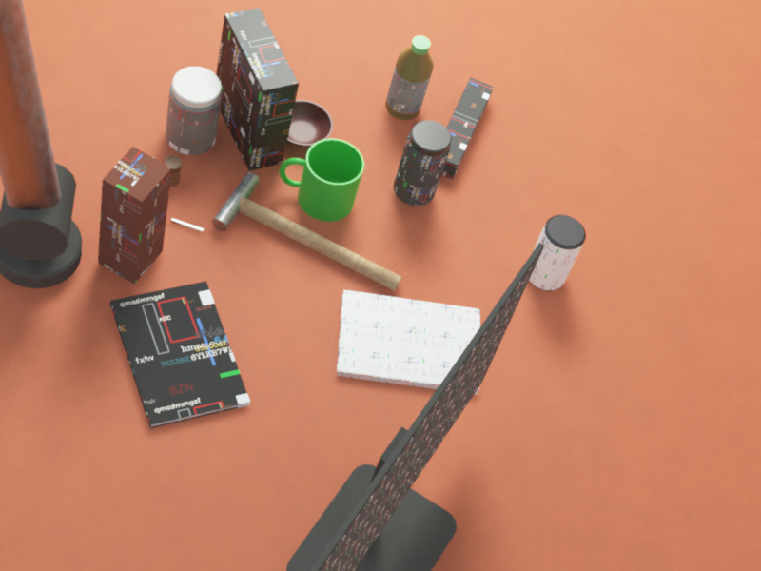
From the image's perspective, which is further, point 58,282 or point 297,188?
point 297,188

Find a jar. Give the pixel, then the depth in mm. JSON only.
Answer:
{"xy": [193, 110], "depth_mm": 2404}

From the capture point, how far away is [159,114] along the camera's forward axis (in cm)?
253.4

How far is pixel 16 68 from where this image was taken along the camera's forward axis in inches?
77.17

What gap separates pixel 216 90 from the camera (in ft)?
7.908

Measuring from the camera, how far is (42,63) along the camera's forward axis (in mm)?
2550

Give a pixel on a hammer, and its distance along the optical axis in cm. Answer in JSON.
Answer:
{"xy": [297, 232], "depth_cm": 242.1}

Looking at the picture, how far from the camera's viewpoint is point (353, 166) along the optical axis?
246.9cm

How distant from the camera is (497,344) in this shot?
2130 millimetres

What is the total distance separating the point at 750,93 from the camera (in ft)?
9.211

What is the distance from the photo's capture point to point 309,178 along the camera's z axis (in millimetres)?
2413

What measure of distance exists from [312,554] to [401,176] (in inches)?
25.84

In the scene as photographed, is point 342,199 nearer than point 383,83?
Yes

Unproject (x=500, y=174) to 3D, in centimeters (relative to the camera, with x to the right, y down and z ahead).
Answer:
(20.1, -18.5, 259.3)

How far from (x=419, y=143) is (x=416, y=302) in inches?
9.71

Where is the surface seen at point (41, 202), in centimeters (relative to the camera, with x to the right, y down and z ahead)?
(-47.6, -11.7, 218.2)

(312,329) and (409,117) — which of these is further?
(409,117)

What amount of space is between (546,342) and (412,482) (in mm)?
421

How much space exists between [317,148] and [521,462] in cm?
58.9
